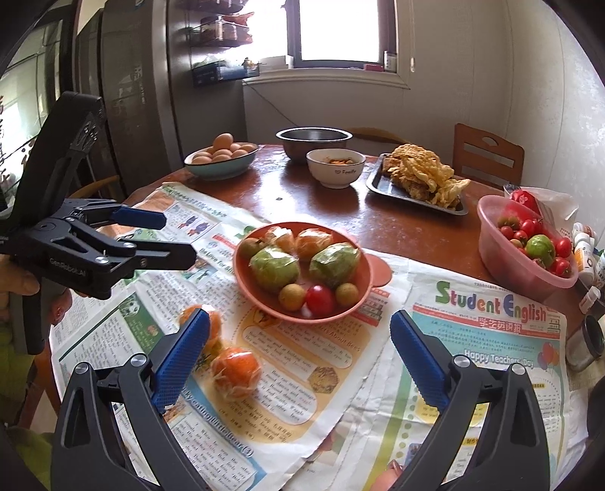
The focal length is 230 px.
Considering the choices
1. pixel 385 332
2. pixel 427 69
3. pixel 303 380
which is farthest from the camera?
pixel 427 69

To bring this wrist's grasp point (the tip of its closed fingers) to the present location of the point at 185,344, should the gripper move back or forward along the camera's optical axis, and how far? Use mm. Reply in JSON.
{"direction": "back", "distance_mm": 46}

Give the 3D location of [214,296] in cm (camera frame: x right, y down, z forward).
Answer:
(-9.3, 5.1, 23.8)

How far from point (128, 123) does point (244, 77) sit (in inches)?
22.71

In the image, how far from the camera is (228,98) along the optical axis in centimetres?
97.2

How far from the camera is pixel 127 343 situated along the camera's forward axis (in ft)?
0.597

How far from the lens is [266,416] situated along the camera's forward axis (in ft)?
0.470

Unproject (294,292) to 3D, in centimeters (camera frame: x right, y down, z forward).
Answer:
(-0.5, 3.9, 20.9)

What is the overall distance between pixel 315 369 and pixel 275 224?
18.1 cm

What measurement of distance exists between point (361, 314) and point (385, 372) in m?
0.065

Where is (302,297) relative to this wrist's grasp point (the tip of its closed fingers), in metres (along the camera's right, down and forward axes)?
(0.002, 0.007, 0.079)

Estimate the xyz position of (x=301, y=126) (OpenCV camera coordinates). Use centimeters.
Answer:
(1.3, -68.5, 116.8)

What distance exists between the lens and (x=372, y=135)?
3.540 feet

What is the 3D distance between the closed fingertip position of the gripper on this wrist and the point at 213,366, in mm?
85

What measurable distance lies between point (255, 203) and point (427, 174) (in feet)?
1.062

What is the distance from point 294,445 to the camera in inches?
4.90

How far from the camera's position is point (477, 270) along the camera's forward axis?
253 mm

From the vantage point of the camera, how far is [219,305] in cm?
22.9

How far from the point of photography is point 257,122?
3.894 ft

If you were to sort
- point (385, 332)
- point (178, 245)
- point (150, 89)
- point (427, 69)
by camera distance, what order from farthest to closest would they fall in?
point (427, 69)
point (150, 89)
point (385, 332)
point (178, 245)

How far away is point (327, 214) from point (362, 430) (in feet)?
0.988

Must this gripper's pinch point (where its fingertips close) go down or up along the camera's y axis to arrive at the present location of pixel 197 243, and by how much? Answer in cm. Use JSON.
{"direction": "up", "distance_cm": 4.5}

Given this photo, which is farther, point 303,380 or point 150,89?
point 150,89

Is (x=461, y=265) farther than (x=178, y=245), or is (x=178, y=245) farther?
(x=461, y=265)

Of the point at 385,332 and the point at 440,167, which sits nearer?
the point at 385,332

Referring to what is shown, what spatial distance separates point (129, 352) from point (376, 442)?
0.241 m

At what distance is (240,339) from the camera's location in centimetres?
19.8
